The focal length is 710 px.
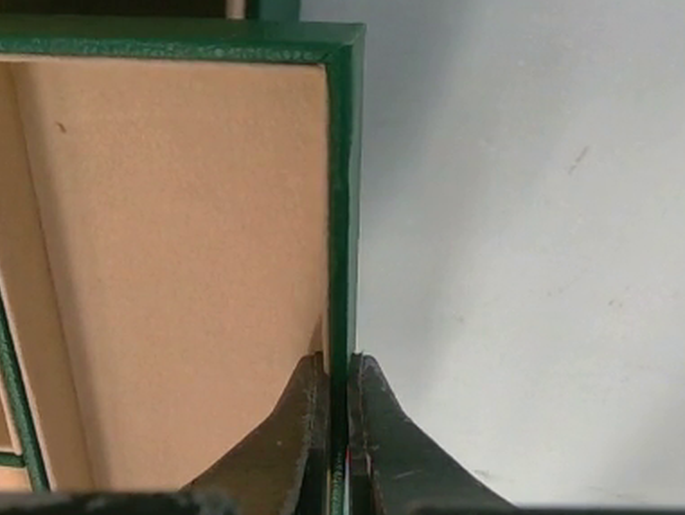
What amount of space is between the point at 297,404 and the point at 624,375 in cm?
17.1

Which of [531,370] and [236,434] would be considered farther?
[531,370]

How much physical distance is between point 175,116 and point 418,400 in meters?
0.160

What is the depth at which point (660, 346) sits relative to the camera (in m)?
0.237

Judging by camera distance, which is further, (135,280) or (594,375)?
(594,375)

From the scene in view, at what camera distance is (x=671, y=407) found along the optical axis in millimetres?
247

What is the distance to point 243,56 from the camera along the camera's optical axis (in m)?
0.109

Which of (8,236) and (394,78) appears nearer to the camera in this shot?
(8,236)

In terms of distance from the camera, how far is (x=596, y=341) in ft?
0.782

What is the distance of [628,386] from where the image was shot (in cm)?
24.5

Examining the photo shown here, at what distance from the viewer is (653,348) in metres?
0.237

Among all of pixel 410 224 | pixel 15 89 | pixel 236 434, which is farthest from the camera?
pixel 410 224

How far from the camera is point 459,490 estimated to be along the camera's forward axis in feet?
0.253

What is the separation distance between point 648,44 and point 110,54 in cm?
15.0

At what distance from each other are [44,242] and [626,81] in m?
0.160

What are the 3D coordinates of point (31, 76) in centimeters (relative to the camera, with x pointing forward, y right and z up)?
(13.0, -5.7, 3.3)

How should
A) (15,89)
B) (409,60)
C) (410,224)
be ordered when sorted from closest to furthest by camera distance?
(15,89) → (409,60) → (410,224)

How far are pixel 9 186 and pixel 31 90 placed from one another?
0.060ft

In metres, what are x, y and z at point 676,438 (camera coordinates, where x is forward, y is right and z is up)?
(0.253, 0.122, -0.066)

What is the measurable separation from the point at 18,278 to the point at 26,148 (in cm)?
2.5

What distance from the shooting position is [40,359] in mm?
147

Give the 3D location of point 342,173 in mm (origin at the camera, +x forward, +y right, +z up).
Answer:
(116, 0, 14)

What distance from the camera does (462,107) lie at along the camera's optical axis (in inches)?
8.23
